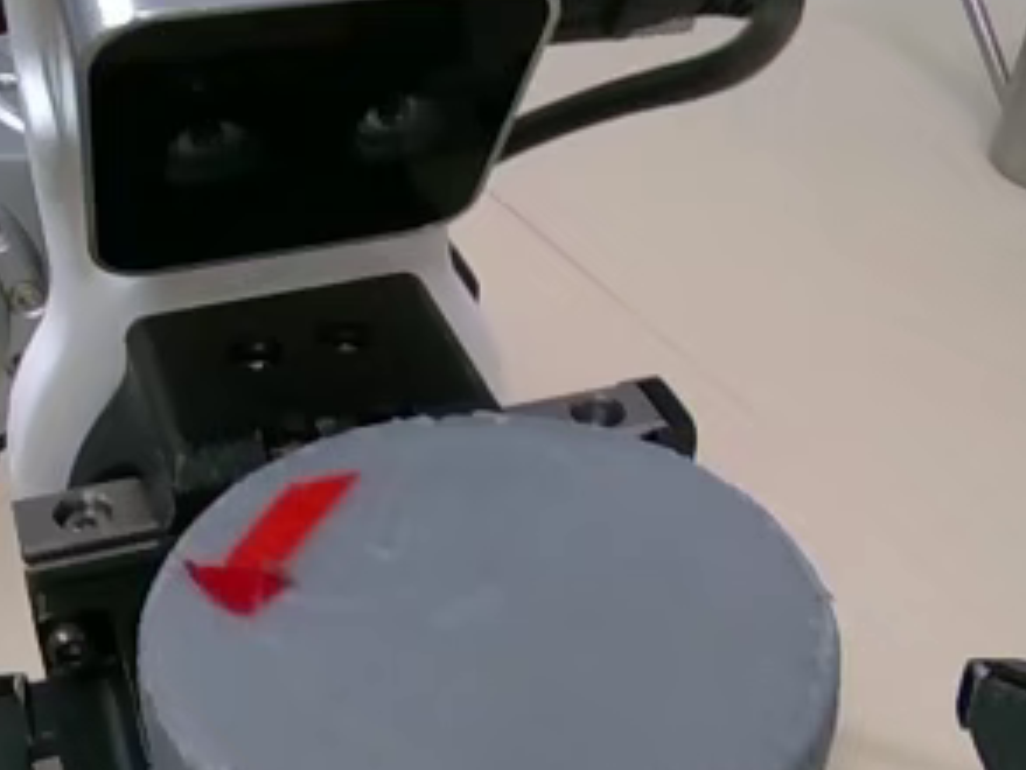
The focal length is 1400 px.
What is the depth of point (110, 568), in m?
0.14
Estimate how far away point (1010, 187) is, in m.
0.61
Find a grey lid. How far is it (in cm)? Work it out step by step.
Position in the image: (523, 733)
Edges: (145, 693), (835, 693)
Span in the image = 835 - 145 = 690 px
Actual span ≈ 4.2 cm
Distance from the camera = focal length * actual span / span in the image = 1400 * 4.2 / 690 = 8.5 cm
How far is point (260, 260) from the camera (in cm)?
14.6
